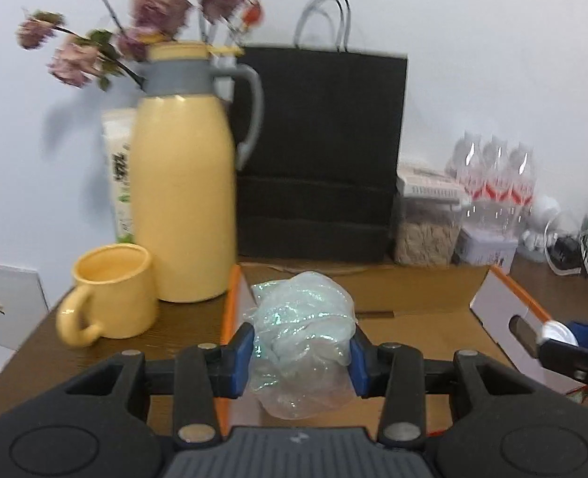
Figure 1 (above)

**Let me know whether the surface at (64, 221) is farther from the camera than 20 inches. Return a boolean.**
true

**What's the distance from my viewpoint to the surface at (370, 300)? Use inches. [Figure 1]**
16.2

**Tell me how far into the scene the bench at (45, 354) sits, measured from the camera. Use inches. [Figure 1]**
12.0

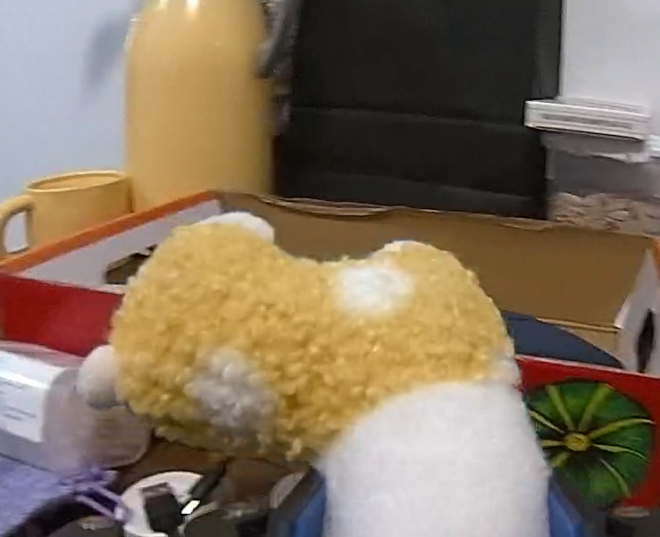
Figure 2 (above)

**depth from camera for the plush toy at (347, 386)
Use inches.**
4.9

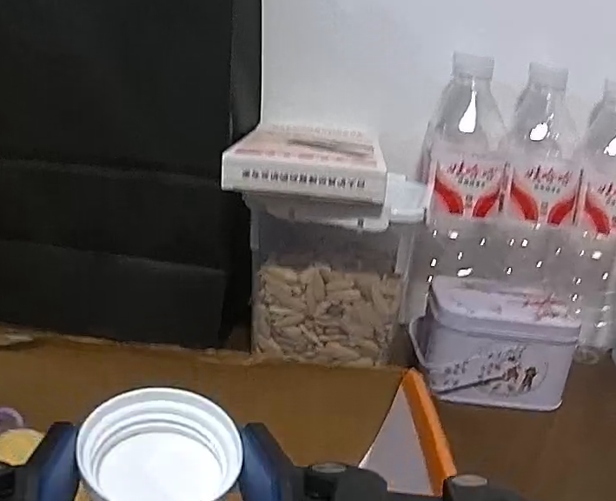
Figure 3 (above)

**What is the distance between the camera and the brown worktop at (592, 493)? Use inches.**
12.9

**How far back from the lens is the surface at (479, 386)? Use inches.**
16.3

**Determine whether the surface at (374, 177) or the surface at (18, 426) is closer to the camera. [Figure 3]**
surface at (18, 426)

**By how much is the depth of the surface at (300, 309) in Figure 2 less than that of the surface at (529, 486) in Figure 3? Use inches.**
7.9

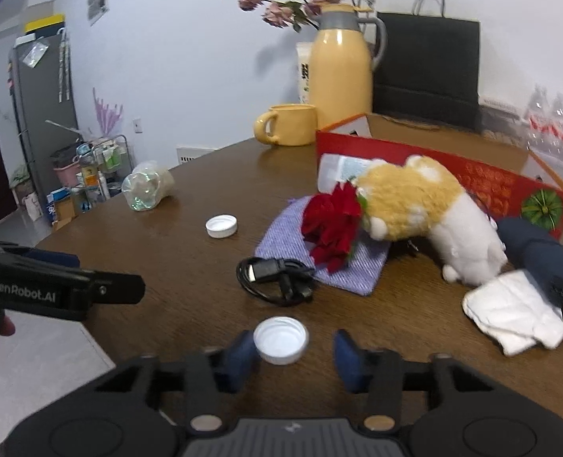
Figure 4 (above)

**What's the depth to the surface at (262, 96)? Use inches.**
37.6

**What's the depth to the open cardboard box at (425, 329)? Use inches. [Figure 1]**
15.5

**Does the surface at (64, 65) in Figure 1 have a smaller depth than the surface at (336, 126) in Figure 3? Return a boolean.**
true

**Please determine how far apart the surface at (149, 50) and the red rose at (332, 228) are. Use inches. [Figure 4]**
59.7

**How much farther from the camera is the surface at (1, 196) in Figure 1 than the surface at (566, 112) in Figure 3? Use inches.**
7.2

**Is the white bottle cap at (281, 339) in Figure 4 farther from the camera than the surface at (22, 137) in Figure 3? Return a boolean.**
false

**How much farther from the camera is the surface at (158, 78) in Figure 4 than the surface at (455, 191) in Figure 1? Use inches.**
29.9

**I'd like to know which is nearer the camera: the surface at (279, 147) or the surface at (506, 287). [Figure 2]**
surface at (506, 287)

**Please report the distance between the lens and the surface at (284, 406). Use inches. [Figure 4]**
5.1

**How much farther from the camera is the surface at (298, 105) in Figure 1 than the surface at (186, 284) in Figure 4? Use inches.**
10.3

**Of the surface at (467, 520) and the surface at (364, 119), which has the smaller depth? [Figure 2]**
surface at (467, 520)

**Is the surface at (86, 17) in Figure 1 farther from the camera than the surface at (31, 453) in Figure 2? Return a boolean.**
true

